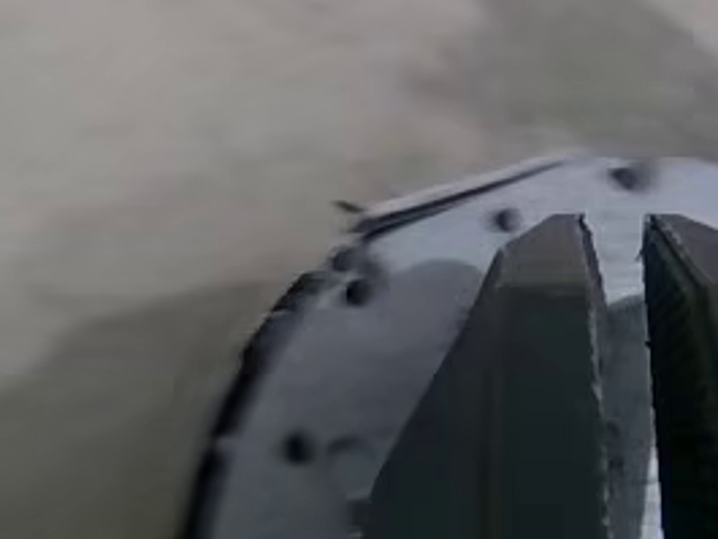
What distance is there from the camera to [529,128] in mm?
191

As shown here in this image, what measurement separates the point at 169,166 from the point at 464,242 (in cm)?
5.7

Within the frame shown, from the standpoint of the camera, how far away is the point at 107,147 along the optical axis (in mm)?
161

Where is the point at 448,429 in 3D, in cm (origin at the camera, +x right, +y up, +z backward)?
(0.6, -1.0, -6.9)

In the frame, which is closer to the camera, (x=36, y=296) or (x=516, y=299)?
(x=516, y=299)

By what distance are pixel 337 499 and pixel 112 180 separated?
0.071 metres

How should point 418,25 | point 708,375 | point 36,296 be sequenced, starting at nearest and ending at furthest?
1. point 708,375
2. point 36,296
3. point 418,25

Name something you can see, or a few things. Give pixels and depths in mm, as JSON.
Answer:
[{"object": "motor housing", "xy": [293, 399], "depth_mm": 114}]

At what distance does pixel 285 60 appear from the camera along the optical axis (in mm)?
181

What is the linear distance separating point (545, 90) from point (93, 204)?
0.289 feet

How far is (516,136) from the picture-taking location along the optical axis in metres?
0.190

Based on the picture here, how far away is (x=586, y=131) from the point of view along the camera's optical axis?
19.6cm

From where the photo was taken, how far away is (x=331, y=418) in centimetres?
11.1

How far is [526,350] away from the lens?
7.2 cm

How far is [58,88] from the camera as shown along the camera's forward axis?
6.46 inches

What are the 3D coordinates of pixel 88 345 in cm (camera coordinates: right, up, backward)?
(-3.5, -1.0, -14.4)

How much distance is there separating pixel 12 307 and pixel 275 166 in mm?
45

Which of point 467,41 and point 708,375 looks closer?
point 708,375
